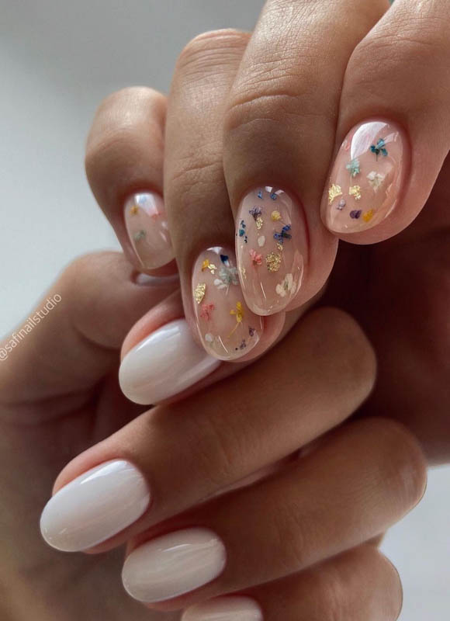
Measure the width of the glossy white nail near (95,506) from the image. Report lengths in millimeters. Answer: 9 mm
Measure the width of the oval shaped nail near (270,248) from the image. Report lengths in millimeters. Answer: 8 mm
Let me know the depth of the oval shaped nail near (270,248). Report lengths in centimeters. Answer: 10.8 cm
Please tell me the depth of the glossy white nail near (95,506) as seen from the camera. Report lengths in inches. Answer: 5.0 in
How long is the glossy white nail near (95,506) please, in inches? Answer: 0.6 in
